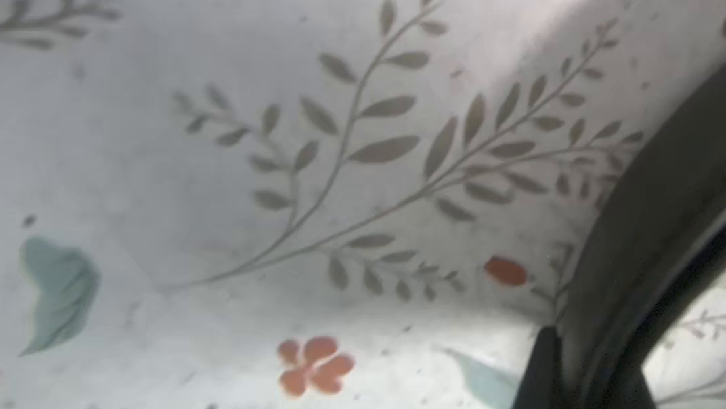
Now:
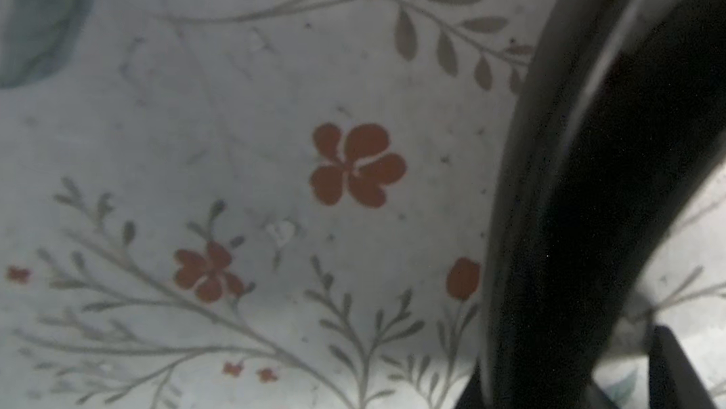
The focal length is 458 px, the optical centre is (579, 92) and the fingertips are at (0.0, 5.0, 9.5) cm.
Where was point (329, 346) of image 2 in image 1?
out of view
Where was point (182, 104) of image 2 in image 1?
[174, 342]
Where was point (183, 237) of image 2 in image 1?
out of view
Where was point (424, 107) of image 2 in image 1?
[360, 319]
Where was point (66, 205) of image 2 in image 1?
out of view
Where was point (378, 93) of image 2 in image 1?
[323, 314]
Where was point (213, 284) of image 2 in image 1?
out of view
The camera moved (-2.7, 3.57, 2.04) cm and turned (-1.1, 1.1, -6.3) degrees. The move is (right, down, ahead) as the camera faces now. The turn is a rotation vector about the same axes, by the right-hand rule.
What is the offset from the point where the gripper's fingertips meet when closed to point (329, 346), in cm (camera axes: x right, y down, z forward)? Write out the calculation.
Match in image 1: out of view, so can't triangulate
Depth by eye ≈ 9.2 cm
Right of the camera ≈ -5.1 cm
Down from the camera ≈ 4.8 cm
Offset = (right, down, depth) − fingertips = (-5.1, 4.8, 9.2) − (0.0, 5.0, 9.5) = (-5.1, -0.2, -0.3) cm
Between the fingers? no
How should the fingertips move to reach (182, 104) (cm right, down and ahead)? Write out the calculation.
Match in image 1: (174, 342)
Lens distortion: small, but non-square pixels can throw off triangulation
Depth by eye ≈ 7.4 cm
Right of the camera = (x − centre x) × depth ÷ focal length = (182 − 579) × 7.4 ÷ 458 = -6.4 cm
Down from the camera = (y − centre y) × depth ÷ focal length = (104 − 92) × 7.4 ÷ 458 = 0.2 cm
Offset = (right, down, depth) − fingertips = (-6.4, 0.2, 7.4) − (0.0, 5.0, 9.5) = (-6.4, -4.8, -2.1) cm
Between the fingers? no
